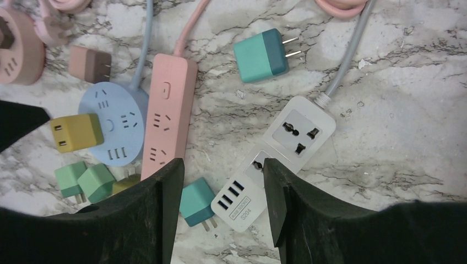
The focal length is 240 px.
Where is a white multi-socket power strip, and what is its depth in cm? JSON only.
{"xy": [302, 127], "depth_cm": 21.9}
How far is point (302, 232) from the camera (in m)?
0.072
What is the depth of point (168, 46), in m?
0.284
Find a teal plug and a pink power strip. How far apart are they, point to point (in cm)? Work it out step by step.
Teal plug: at (261, 57), depth ≈ 22.4 cm
Pink power strip: at (174, 70), depth ≈ 25.6 cm
Difference in the image plane ≈ 9.0 cm
Depth difference = 25.6 - 22.4 = 3.2 cm
Distance = √(difference in the image plane² + depth difference²) = √(9.0² + 3.2²) = 9.6 cm
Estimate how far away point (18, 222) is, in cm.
3.7
